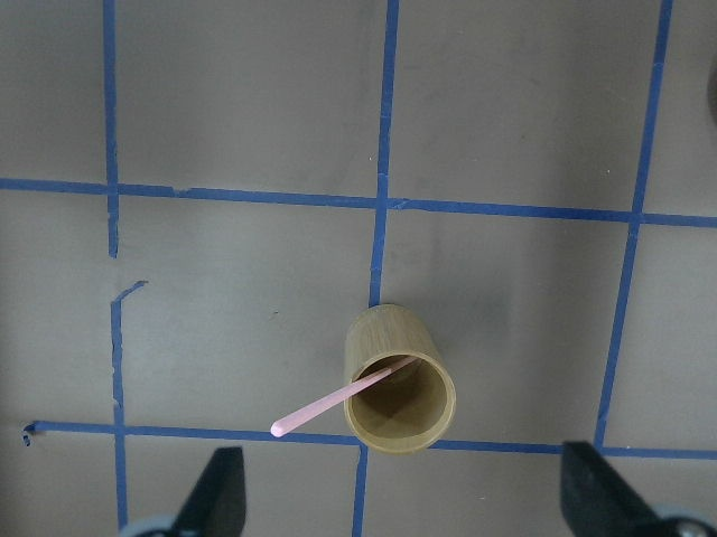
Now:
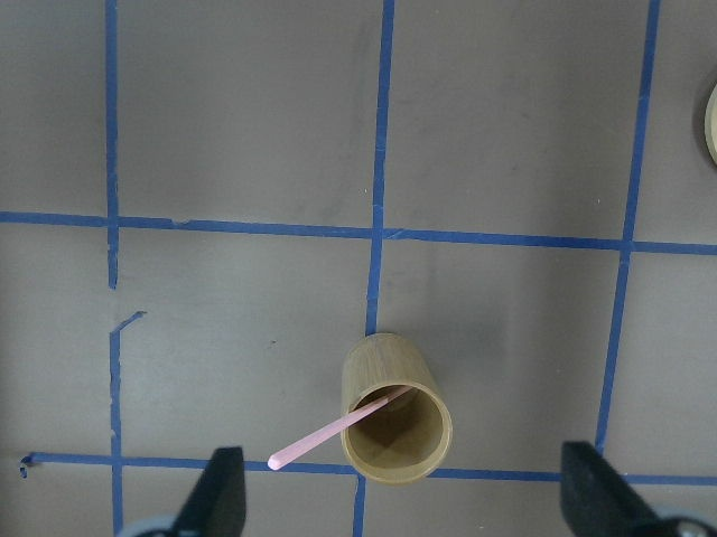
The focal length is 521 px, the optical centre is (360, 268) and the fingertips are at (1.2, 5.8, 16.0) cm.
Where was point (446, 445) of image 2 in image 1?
[449, 417]
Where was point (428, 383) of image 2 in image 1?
[432, 353]
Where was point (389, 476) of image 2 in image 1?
[391, 445]
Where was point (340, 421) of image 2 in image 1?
[342, 390]
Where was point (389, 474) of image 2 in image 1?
[391, 444]
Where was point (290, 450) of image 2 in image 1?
[293, 417]
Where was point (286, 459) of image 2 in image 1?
[288, 426]
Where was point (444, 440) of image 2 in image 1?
[447, 411]
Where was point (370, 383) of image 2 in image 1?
[373, 353]
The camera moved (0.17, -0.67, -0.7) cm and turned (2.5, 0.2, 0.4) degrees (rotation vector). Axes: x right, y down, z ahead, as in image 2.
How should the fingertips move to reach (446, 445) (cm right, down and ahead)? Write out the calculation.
In image 1: (449, 417)
Lens distortion: small
Corrected for the turn = (449, 417) rotated by (-2.5, -0.2, -0.4) degrees = (449, 441)
Parallax in y = 441 - 445 = -4 px, too small to triangulate
Depth by eye ≈ 38.6 cm
Right of the camera = (x - centre x) * depth / focal length = (446 - 360) * 38.6 / 521 = 6.4 cm
Down from the camera = (y - centre y) * depth / focal length = (445 - 268) * 38.6 / 521 = 13.1 cm
Offset = (right, down, depth) - fingertips = (6.4, 13.1, 38.6) - (1.2, 5.8, 16.0) = (5.2, 7.3, 22.6) cm
Between the fingers? no
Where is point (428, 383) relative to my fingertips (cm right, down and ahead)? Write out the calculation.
In image 1: (432, 353)
Lens distortion: small
Corrected for the turn = (432, 353) rotated by (-2.5, -0.2, -0.4) degrees = (431, 376)
Parallax in y = 376 - 383 = -7 px, too small to triangulate
Depth by eye ≈ 40.1 cm
Right of the camera = (x - centre x) * depth / focal length = (428 - 360) * 40.1 / 521 = 5.2 cm
Down from the camera = (y - centre y) * depth / focal length = (383 - 268) * 40.1 / 521 = 8.9 cm
Offset = (right, down, depth) - fingertips = (5.2, 8.9, 40.1) - (1.2, 5.8, 16.0) = (4.0, 3.1, 24.1) cm
Between the fingers? no
